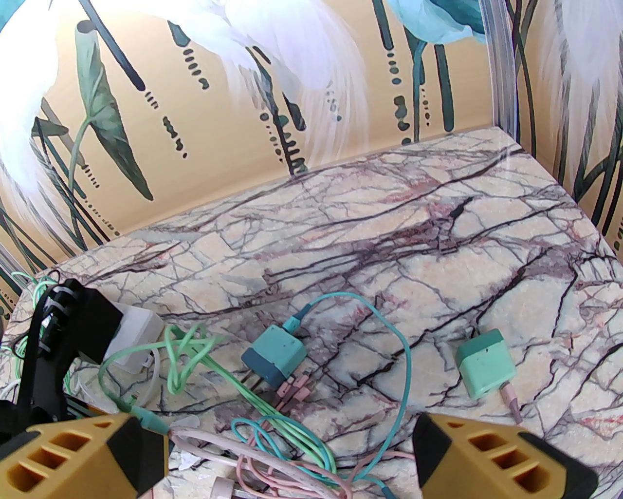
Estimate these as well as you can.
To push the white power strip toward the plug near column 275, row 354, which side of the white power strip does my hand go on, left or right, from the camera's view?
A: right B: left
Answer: B
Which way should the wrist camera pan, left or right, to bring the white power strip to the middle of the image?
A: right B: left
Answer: B
